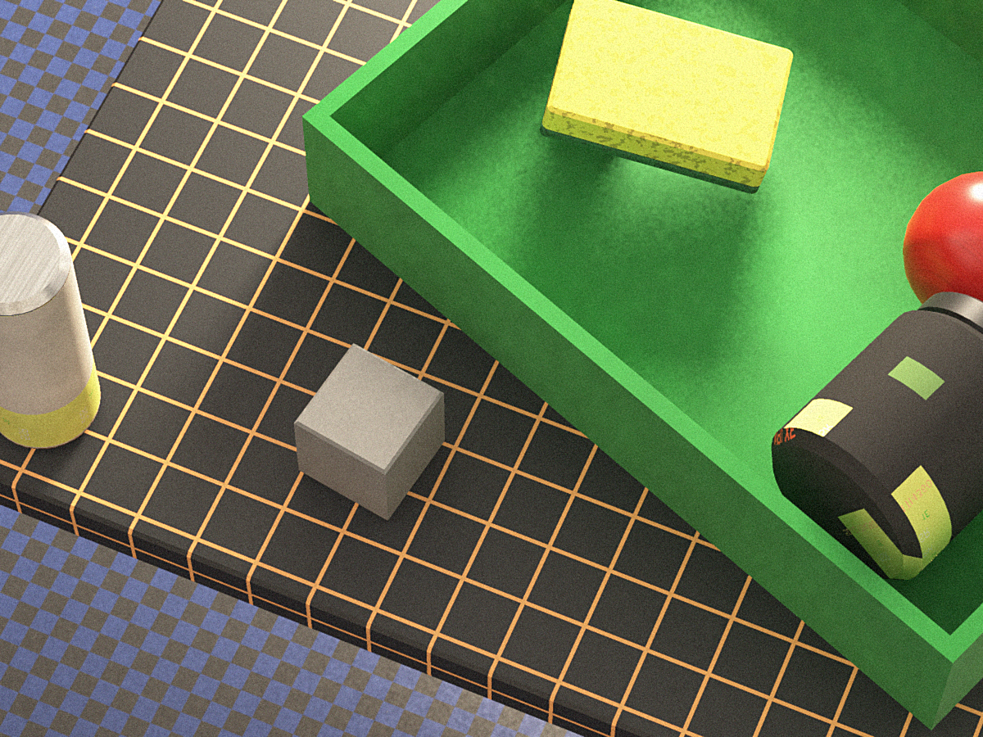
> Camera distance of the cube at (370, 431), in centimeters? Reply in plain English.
Roughly 145 cm.
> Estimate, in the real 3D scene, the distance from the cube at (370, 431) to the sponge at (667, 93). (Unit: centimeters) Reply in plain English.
Roughly 22 cm in a straight line.
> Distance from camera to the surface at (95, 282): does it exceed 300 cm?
nope
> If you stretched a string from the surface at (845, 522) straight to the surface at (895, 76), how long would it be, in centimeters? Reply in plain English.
I get 28 cm.
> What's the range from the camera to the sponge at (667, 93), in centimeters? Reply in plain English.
Roughly 153 cm from the viewpoint.
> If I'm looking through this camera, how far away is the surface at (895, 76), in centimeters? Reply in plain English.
About 160 cm.
